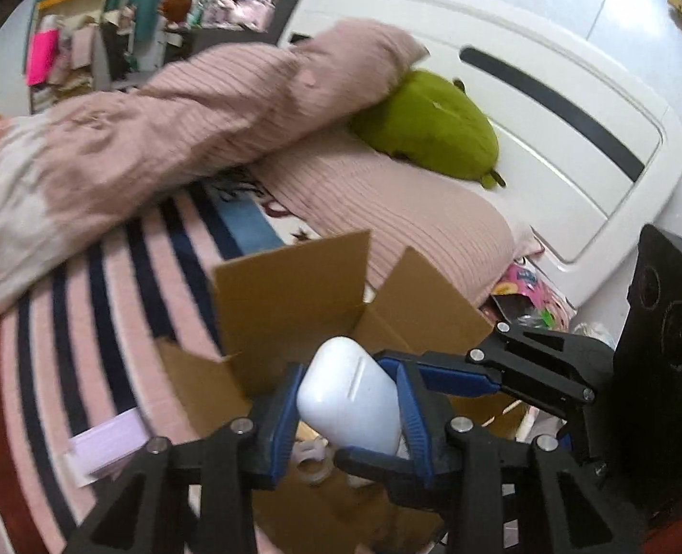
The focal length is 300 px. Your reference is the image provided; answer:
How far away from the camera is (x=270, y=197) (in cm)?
50.6

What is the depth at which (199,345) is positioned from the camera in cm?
29.3

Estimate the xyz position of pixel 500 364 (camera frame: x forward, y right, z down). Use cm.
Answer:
(11.0, 6.9, 3.7)

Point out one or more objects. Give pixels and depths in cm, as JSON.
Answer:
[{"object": "bed", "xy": [112, 276], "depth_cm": 30.9}, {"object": "white headboard", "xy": [544, 127], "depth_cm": 48.4}]

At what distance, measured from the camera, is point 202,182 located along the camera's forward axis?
0.49 metres

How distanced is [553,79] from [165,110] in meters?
0.77

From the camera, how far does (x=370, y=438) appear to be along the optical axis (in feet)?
0.32

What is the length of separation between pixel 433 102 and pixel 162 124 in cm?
48.9

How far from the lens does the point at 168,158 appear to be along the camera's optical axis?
32.3cm

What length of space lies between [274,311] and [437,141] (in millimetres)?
487

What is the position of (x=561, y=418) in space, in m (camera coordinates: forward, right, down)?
(0.093, 0.099, 0.062)

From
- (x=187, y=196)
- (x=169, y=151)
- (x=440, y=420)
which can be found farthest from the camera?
(x=187, y=196)

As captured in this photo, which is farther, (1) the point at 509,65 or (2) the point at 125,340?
(1) the point at 509,65

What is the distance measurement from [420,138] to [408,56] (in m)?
0.18

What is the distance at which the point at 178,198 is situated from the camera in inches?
17.69

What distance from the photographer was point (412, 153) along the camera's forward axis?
1.845ft

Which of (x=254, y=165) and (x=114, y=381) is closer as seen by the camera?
(x=114, y=381)

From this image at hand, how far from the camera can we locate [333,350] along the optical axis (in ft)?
0.37
